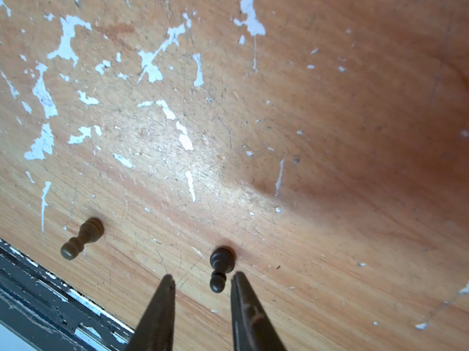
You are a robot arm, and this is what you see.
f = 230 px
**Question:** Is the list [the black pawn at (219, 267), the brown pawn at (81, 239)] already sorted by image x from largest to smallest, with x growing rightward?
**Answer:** yes

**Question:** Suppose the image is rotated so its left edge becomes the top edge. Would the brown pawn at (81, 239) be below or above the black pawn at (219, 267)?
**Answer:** above

